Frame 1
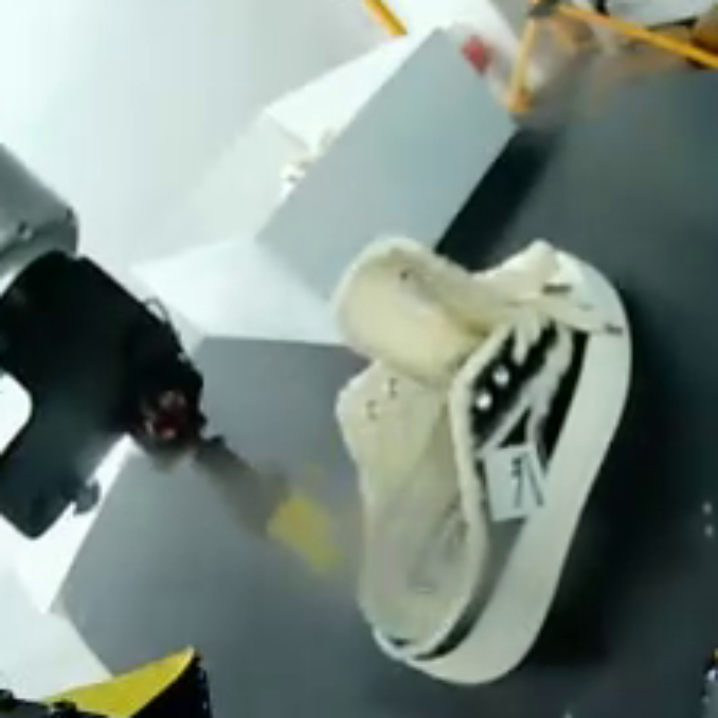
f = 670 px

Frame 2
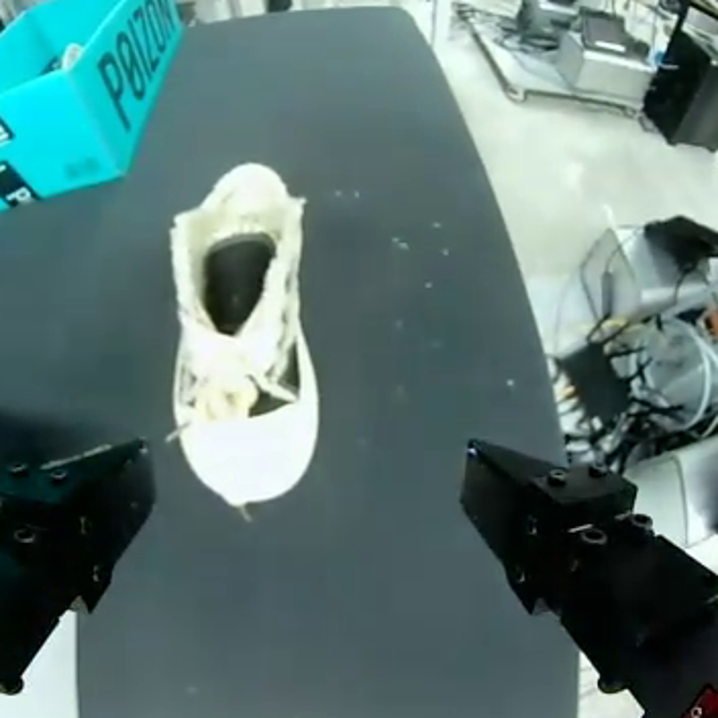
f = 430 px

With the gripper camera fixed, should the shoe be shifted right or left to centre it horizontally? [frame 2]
Right
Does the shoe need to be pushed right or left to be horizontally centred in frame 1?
Left
